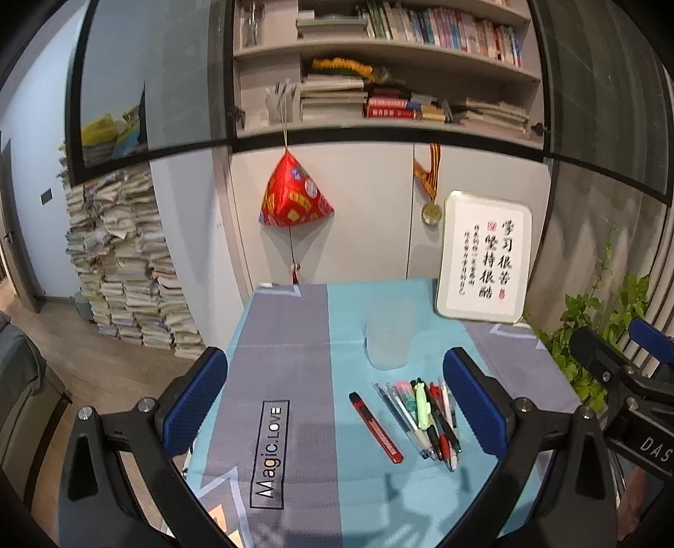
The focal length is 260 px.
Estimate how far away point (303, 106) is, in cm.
62.7
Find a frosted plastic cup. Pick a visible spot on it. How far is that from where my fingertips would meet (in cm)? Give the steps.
Where the fingertips would meet: at (338, 342), depth ≈ 13.1 cm
Frosted plastic cup: at (389, 324), depth ≈ 33.1 cm
Ahead = object depth − fingertip depth = 33.1 − 13.1 = 20.0 cm
Right of the fingertips ≈ 6.8 cm
Down from the fingertips ≈ 3.0 cm
Distance = √(ahead² + right² + down²) = √(20.0² + 6.8² + 3.0²) = 21.3 cm
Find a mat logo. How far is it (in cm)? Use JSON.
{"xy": [272, 432], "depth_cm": 28.2}
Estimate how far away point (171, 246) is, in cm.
70.2
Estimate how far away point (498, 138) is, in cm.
60.6
